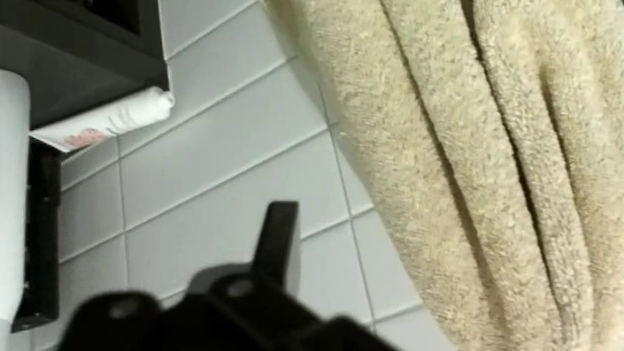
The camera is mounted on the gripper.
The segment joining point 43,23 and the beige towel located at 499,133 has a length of 15.1 in.
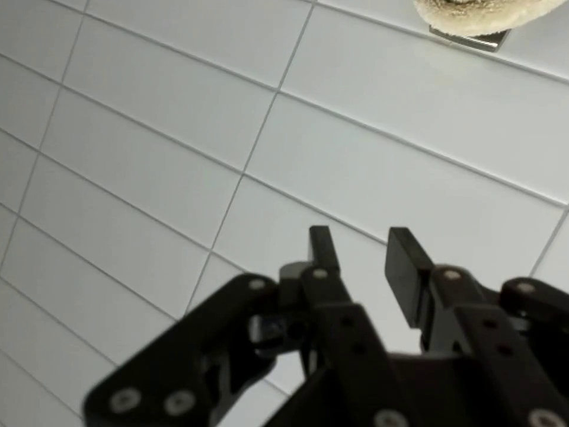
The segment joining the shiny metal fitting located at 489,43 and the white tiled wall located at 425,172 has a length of 3.7 in.
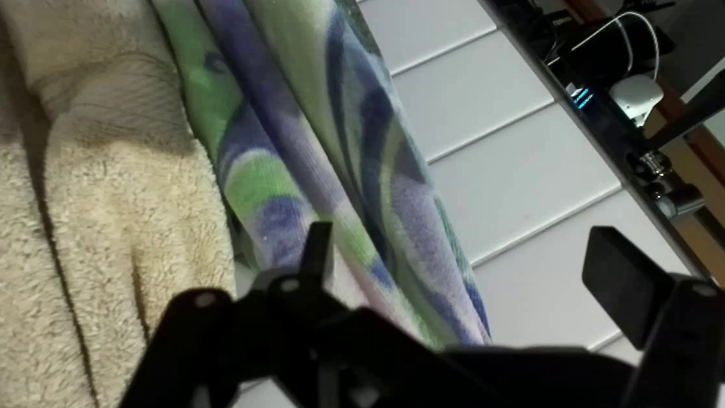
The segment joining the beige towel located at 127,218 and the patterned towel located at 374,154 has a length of 4.3 in.
